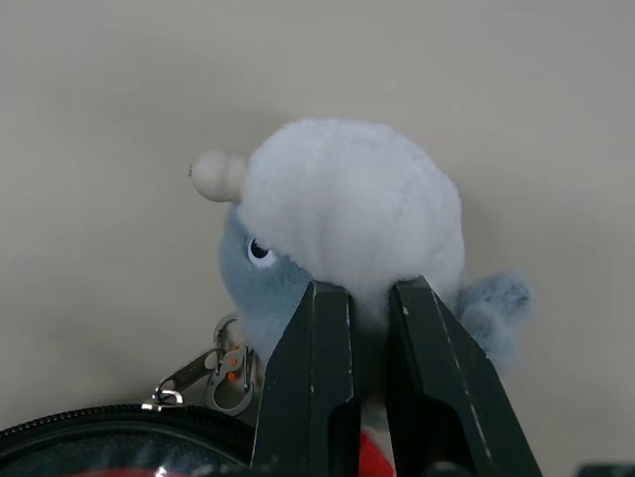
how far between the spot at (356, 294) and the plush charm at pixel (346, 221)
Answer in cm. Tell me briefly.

Roughly 1.4 centimeters in a straight line.

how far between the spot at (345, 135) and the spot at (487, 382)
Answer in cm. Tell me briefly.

Roughly 5.4 centimeters in a straight line.

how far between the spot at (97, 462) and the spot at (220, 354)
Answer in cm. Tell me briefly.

Roughly 4.7 centimeters in a straight line.

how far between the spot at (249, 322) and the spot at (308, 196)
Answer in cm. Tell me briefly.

Roughly 4.0 centimeters in a straight line.

